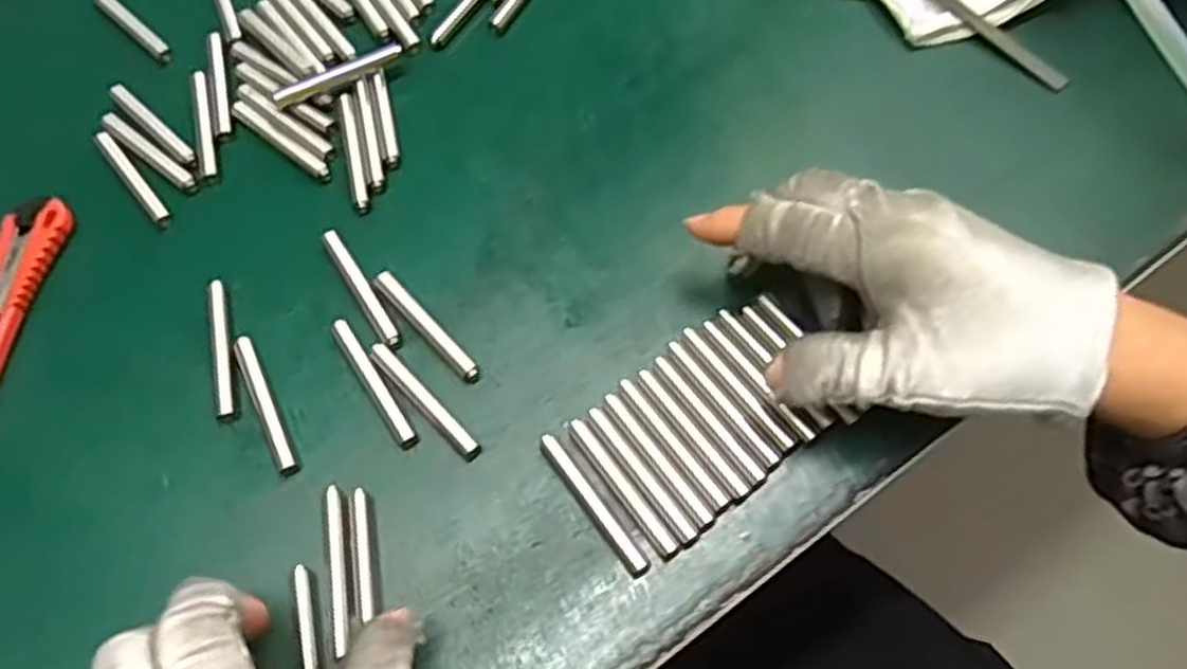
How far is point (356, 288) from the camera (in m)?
0.336
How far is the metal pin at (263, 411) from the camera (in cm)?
32.3
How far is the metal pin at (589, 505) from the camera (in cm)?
30.0
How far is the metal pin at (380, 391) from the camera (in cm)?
32.3
